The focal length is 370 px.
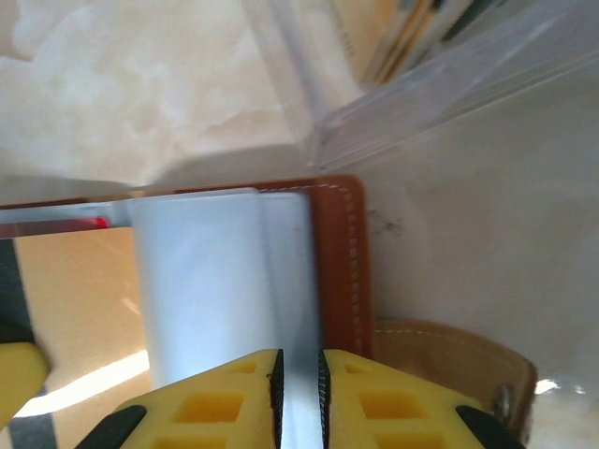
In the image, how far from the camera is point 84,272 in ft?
0.388

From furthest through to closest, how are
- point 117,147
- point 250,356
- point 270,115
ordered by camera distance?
point 117,147
point 270,115
point 250,356

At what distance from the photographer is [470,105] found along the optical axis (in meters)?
0.090

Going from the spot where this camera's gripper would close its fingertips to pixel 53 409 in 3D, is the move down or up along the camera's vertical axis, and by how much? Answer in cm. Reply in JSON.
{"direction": "down", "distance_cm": 2.9}

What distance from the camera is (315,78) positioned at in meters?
0.102

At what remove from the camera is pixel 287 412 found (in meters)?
0.099

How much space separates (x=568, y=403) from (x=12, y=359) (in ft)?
0.526

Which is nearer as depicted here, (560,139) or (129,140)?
(560,139)

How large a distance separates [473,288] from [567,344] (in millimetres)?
26

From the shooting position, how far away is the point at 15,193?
0.491 feet

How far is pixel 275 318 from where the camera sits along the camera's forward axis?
0.308 feet

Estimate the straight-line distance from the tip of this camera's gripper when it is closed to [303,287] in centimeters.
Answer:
2.1

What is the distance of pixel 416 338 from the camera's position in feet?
0.327

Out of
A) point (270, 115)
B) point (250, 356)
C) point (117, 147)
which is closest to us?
point (250, 356)

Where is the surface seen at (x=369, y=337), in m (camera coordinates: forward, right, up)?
(0.092, 0.017, -0.027)

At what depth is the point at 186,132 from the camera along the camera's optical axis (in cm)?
11.8

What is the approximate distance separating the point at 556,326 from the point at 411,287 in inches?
1.43

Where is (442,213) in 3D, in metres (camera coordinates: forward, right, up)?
(0.097, 0.038, 0.004)

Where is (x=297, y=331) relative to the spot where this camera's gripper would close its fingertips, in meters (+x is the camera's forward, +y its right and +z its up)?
(0.001, -0.001, 0.009)

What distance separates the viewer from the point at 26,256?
118 millimetres

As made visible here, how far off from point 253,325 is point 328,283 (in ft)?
0.073

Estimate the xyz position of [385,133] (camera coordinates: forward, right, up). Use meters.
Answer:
(0.098, 0.023, 0.025)

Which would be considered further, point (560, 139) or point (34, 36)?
point (34, 36)

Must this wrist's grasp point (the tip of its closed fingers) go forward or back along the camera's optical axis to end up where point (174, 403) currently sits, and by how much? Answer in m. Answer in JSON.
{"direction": "back", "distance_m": 0.028}

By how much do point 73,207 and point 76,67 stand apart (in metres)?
0.051

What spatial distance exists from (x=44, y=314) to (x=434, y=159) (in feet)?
0.431

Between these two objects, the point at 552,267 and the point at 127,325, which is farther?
the point at 127,325
